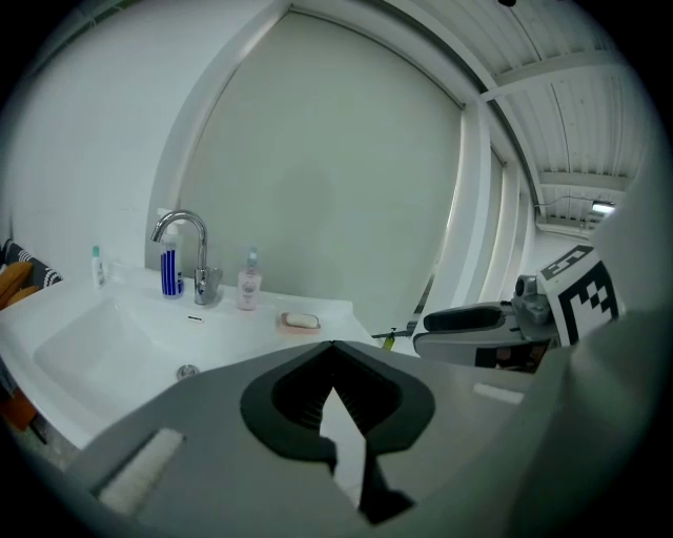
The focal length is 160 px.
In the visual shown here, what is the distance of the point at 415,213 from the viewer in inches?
34.15

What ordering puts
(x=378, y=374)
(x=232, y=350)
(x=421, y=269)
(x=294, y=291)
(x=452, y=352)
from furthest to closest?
(x=421, y=269) > (x=294, y=291) > (x=232, y=350) > (x=452, y=352) > (x=378, y=374)

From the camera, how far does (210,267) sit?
56.2 cm

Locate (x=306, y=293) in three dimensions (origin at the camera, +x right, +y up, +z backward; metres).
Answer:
(-0.134, -0.127, -0.749)

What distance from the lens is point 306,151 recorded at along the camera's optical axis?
0.586 meters

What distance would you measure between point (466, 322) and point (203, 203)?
82.5 centimetres

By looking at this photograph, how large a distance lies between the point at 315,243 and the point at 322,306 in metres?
0.293

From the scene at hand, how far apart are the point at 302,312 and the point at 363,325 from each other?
547 mm

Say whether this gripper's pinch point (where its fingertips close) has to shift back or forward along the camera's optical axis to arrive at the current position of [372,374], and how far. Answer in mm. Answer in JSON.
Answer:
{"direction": "back", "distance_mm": 47}

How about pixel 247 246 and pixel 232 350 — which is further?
pixel 247 246

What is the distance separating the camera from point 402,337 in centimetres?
115.7

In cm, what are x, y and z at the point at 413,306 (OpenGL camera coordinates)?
(57.9, -28.5, -107.2)

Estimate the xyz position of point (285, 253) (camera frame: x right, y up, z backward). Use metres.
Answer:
(-0.212, 0.059, -0.668)

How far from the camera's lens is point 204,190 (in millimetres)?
486

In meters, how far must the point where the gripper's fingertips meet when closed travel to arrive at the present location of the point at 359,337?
0.391

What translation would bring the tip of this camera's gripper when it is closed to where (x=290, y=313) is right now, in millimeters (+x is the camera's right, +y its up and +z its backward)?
(-142, -89, -359)

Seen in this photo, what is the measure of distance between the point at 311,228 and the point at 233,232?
326mm

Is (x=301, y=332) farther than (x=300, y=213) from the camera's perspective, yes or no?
No

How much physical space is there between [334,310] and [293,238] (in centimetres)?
34.9

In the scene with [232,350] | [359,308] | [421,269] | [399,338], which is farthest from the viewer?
[399,338]

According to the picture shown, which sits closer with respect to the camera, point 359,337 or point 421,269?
point 359,337

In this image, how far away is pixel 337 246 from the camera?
74.4 cm

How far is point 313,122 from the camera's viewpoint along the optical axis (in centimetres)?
55.6

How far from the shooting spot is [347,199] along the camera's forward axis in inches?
27.69

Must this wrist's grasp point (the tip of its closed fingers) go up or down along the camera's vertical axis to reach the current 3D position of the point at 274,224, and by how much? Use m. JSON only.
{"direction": "up", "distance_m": 0.232}

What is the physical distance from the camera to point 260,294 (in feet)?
1.589

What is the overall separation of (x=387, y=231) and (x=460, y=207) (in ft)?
2.197
